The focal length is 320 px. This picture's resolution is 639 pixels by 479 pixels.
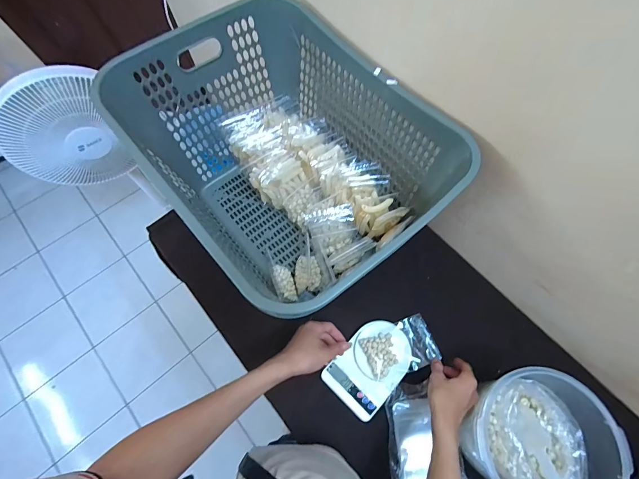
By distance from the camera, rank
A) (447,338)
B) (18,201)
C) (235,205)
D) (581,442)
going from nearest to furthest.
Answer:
(581,442), (447,338), (235,205), (18,201)

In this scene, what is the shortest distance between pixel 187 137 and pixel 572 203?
0.764 meters

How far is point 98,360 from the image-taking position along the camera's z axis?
4.963 ft

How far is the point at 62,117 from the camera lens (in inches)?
32.36

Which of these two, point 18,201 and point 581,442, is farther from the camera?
point 18,201

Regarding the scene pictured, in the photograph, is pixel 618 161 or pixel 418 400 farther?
pixel 418 400

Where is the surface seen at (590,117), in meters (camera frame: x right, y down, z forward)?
(0.365, -0.165, 0.403)

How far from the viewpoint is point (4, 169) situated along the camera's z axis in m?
1.894

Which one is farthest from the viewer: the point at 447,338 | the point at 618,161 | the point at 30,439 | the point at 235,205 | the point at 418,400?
the point at 30,439

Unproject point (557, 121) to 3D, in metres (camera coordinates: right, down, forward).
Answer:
(0.350, -0.174, 0.442)

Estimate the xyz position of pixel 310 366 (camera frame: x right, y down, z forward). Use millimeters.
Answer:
(-13, 206, 515)

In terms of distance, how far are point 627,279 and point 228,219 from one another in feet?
2.625

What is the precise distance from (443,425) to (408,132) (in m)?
0.510

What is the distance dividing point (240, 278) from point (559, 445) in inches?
22.69

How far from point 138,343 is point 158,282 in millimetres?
290

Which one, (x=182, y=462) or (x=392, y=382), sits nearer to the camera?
(x=182, y=462)

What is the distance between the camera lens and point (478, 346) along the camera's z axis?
0.699 metres

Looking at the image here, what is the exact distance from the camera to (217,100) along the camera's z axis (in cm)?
73.8

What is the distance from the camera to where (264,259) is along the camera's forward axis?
0.779m

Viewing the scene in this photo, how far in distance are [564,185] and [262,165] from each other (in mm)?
602

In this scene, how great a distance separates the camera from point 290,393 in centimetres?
65.2

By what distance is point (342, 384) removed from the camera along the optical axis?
0.650 m

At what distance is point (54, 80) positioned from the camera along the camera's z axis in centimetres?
76.9
